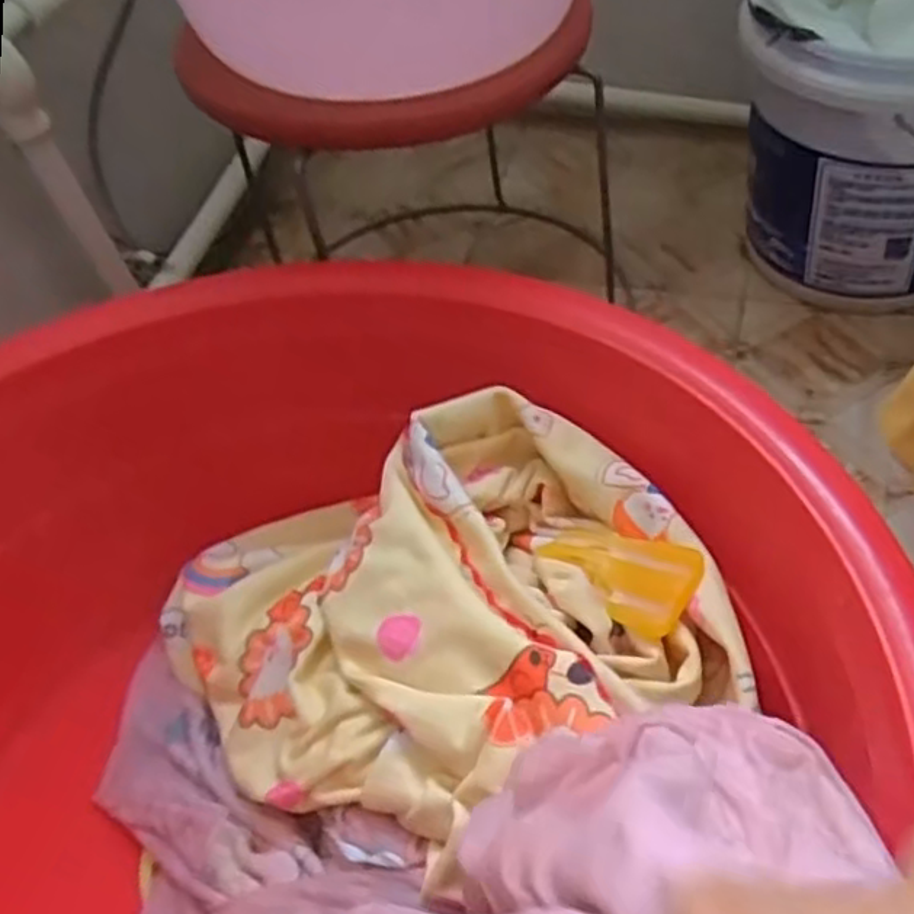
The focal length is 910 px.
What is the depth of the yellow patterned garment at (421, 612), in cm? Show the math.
Edge pixels: (236, 785), (670, 502)
Real size ≈ 32.3 cm
Size in pixels = √((670 − 236)² + (785 − 502)²) = 518 px
Depth = focal length × real size / size in pixels = 910 × 32.3 / 518 = 56.7 cm
